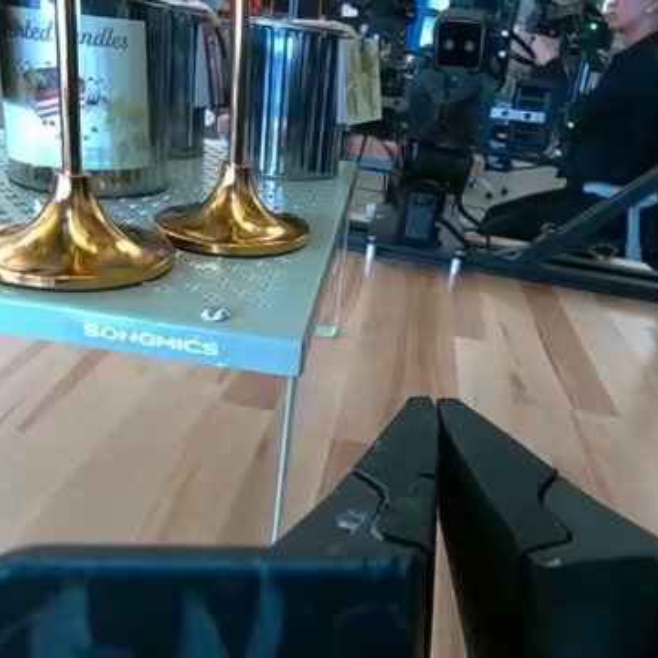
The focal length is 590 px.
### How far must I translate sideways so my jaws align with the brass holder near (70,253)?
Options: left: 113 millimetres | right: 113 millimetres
left: 113 millimetres

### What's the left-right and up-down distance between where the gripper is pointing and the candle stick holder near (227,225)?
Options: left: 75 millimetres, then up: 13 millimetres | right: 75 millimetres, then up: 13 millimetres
left: 75 millimetres, then up: 13 millimetres

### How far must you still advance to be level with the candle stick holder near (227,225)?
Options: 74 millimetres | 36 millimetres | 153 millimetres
153 millimetres

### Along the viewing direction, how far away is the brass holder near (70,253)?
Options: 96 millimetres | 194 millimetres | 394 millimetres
194 millimetres

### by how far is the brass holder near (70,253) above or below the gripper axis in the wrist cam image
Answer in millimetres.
up: 14 millimetres

